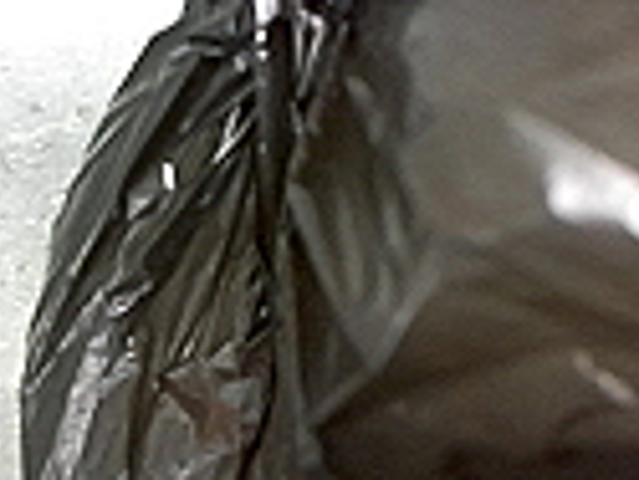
Operator: Say the depth of point <242, 257>.
Robot: I'd estimate 5.8 in.
Operator: I'd like the distance from the camera to point <74, 385>.
Robot: It's roughly 5.5 in from the lens.
Operator: Compute the norm of the vector from point <130, 380> to point <242, 257>.
Robot: Around 2.0 in, point to point.
Operator: distance from camera to point <74, 400>?
Robot: 5.5 in.
Operator: distance from camera to point <237, 165>?
Robot: Roughly 5.8 in.
Operator: What's the 3D distance point <74, 400> to point <222, 314>?
Robot: Around 2.0 in, point to point.
Operator: How far away does point <222, 314> sit from the point where this was shot?
Robot: 5.8 in.
